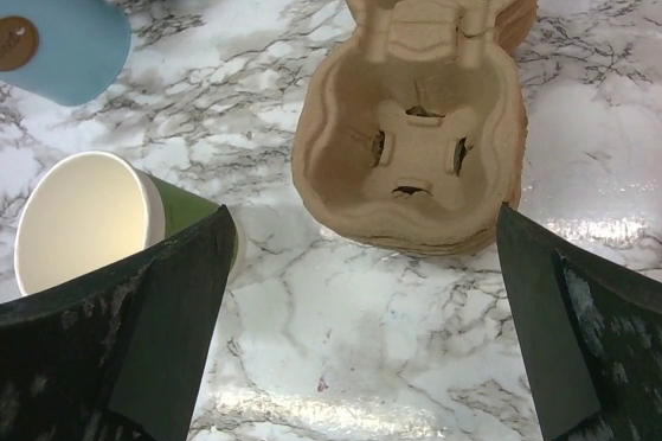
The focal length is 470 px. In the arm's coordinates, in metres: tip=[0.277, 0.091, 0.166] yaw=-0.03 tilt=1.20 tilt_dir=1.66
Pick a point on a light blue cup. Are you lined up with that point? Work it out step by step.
Light blue cup: at (83, 30)
Where the gripper would land if it went straight down: (411, 248)
Offset right in the image: about -0.274 m
Offset up in the image: about 0.192 m
Image right, in the arm's axes = (cos(yaw), sin(yaw)) = (cos(-0.03), sin(-0.03)) = (1.000, -0.030)
Image up, in the arm's axes = (-sin(yaw), cos(yaw)) = (0.030, 1.000)
Move = offset right * image right + offset up * image up = -0.274 * (1.000, -0.030) + 0.192 * (0.030, 1.000) = (-0.268, 0.200) m
Target = tip + move = (0.277, 0.091) + (-0.268, 0.200) = (0.009, 0.291) m
Distance to move = sqrt((-0.268)^2 + 0.200^2) = 0.334 m
Lined up (within 0.02 m)? 0.334 >= 0.02, so no
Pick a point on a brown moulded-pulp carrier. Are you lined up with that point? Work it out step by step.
Brown moulded-pulp carrier: at (411, 135)
Where the gripper would land if it went straight down: (411, 248)
Offset right in the image: about -0.006 m
Offset up in the image: about 0.067 m
Image right, in the arm's axes = (cos(yaw), sin(yaw)) = (cos(-0.03), sin(-0.03)) = (1.000, -0.030)
Image up, in the arm's axes = (-sin(yaw), cos(yaw)) = (0.030, 1.000)
Move = offset right * image right + offset up * image up = -0.006 * (1.000, -0.030) + 0.067 * (0.030, 1.000) = (-0.004, 0.067) m
Target = tip + move = (0.277, 0.091) + (-0.004, 0.067) = (0.273, 0.158) m
Distance to move = sqrt((-0.004)^2 + 0.067^2) = 0.067 m
Lined up (within 0.02 m)? 0.067 >= 0.02, so no
